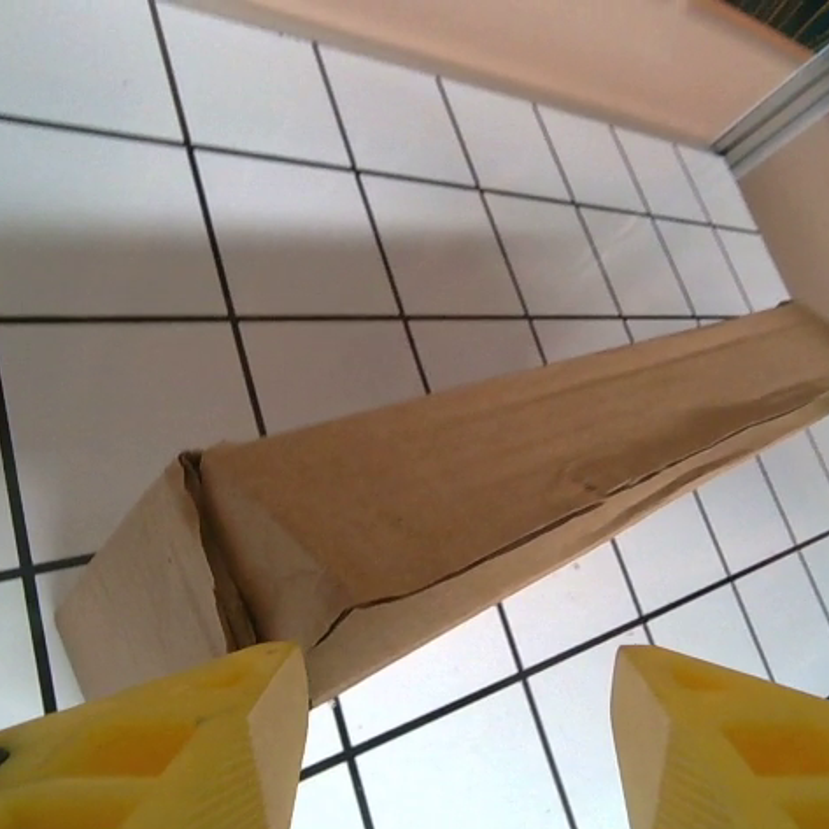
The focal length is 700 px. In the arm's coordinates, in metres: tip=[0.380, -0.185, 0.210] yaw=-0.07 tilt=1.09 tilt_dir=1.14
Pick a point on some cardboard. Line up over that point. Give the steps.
Cardboard: pixel (356, 535)
Spot straight below the gripper: (127, 759)
Error right in the picture ≈ -0.006 m, ignoring height (the point only appears right of the landing spot because of the viewpoint)
Error up in the picture ≈ 0.026 m
Picture right, in the arm's axes = (cos(yaw), sin(yaw)) = (cos(-0.07), sin(-0.07)) = (0.998, -0.070)
Picture up, in the arm's axes = (-sin(yaw), cos(yaw)) = (0.070, 0.998)
Move = error right * picture right + error up * picture up = -0.006 * (0.998, -0.070) + 0.026 * (0.070, 0.998) = (-0.004, 0.026) m
New position = tip + move = (0.380, -0.185) + (-0.004, 0.026) = (0.376, -0.159) m
Length of the move = sqrt((-0.004)^2 + 0.026^2) = 0.026 m
Lined up before moving (within 0.02 m)? 0.026 >= 0.02, so no
